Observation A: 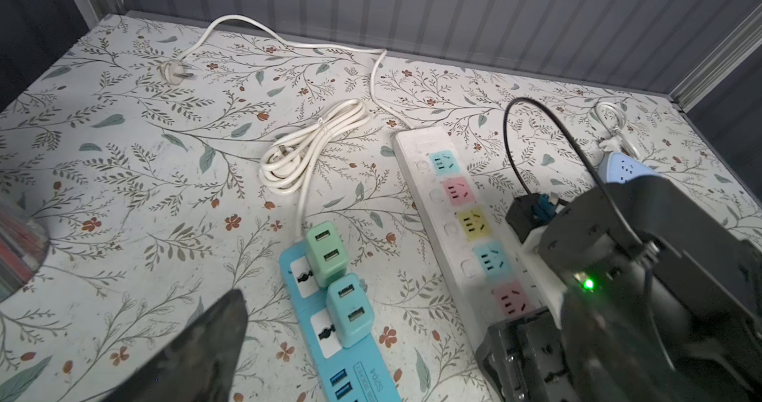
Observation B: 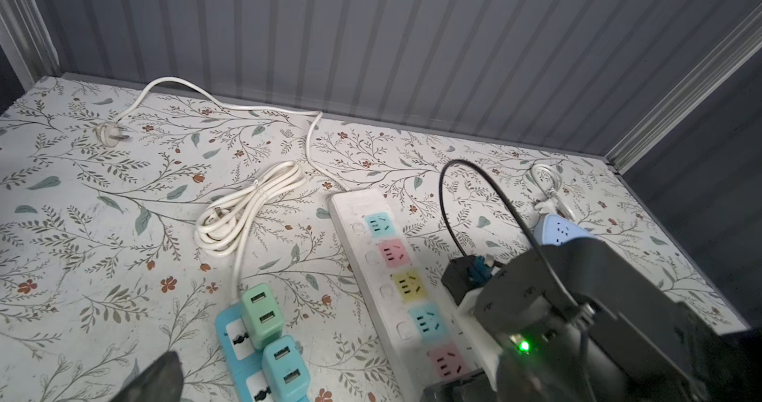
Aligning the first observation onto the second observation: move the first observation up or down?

Down.

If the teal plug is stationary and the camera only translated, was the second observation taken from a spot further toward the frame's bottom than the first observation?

No.

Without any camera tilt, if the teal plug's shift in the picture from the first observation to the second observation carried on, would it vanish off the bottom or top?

Bottom.

